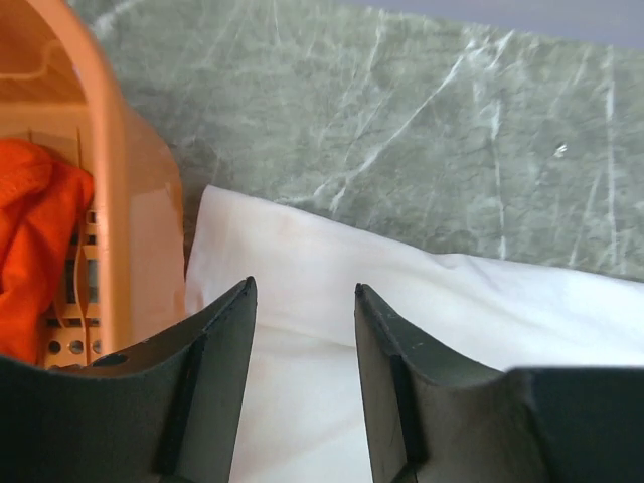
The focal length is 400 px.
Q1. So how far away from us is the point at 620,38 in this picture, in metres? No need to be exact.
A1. Approximately 0.31 metres.

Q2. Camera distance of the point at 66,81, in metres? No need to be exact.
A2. Approximately 0.23 metres.

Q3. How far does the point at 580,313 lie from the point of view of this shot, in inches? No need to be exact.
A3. Approximately 13 inches.

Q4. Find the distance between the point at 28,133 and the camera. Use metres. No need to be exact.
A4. Approximately 0.26 metres.

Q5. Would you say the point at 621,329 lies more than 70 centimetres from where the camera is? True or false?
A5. False.

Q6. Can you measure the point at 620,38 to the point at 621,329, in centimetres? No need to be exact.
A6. Approximately 24 centimetres.

